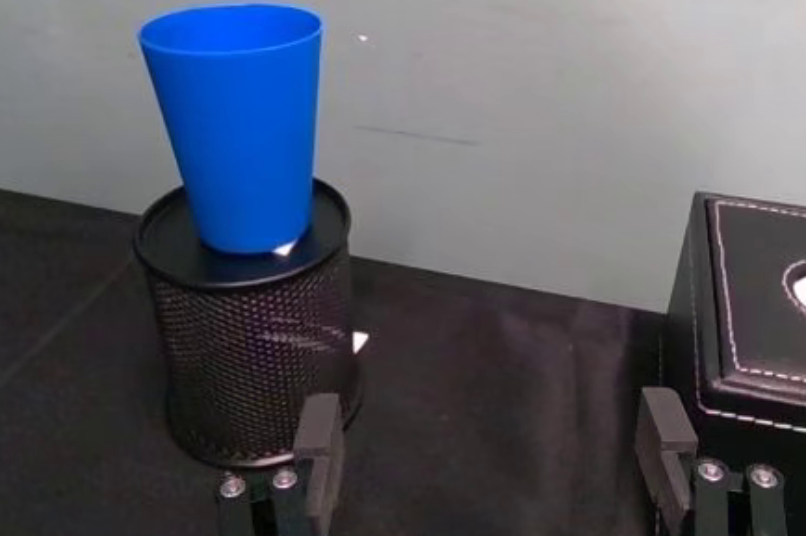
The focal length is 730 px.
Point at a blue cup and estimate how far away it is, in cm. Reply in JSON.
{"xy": [234, 67], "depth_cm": 23.1}
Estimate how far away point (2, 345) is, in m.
0.362
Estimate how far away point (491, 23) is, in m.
0.623
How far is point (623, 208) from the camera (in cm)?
66.9
